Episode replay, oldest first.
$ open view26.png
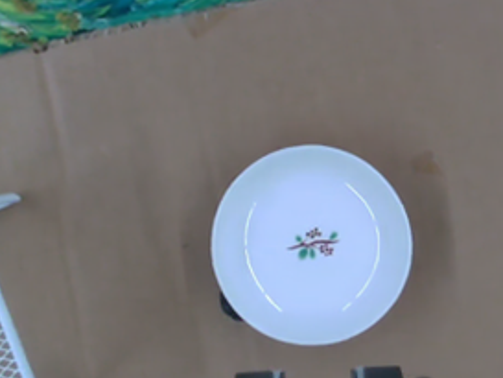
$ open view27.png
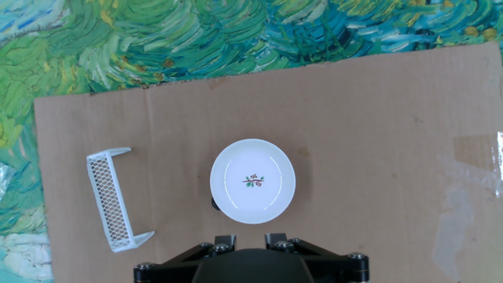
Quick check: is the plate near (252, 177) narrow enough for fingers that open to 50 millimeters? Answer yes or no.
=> no
